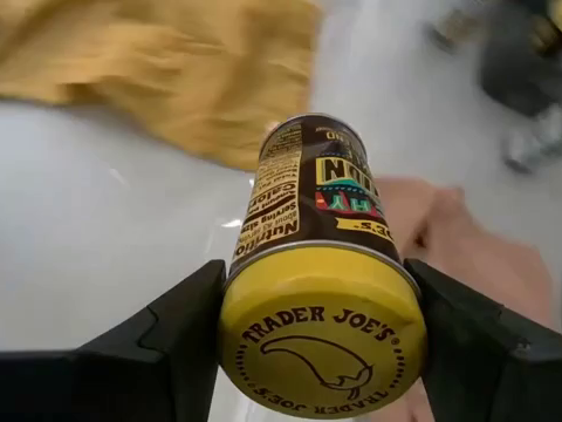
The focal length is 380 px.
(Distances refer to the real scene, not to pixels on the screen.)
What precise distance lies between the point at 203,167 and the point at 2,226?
17.5 cm

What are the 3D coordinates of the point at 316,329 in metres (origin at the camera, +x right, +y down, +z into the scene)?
(0.007, 0.024, 0.077)

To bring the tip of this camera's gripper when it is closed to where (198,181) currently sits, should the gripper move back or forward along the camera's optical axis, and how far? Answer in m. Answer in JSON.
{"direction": "forward", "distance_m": 0.255}

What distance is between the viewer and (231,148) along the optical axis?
376 millimetres

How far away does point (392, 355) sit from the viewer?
80mm

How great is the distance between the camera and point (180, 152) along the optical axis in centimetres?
36.7

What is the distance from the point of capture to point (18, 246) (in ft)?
1.021

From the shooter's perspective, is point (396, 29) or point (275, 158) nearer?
point (275, 158)

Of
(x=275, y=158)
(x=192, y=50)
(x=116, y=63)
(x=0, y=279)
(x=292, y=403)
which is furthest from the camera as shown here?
(x=192, y=50)

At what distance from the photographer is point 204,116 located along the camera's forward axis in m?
0.370

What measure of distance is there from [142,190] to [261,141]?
12.6 cm

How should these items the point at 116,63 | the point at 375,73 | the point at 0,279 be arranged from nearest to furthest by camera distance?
1. the point at 0,279
2. the point at 116,63
3. the point at 375,73

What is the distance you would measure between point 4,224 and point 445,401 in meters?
0.355

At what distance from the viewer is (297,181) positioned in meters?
0.107

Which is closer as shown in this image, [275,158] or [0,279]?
[275,158]

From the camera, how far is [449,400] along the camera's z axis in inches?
3.03

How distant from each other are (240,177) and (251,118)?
6.2 centimetres

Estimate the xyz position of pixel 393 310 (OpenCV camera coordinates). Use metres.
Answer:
(0.022, 0.020, 0.075)

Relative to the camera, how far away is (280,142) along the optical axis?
14.0 cm

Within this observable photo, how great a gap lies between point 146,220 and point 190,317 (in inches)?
11.46

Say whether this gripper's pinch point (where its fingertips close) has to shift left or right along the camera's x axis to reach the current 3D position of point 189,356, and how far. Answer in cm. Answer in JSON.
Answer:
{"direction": "left", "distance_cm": 2.7}

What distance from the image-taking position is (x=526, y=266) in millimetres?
400

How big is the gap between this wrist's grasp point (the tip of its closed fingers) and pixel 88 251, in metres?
0.277

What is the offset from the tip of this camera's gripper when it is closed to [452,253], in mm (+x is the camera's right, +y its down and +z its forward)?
(160, 22, 266)

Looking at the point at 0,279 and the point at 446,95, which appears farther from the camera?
the point at 446,95

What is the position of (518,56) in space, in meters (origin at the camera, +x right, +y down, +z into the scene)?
(0.269, -0.175, 0.429)
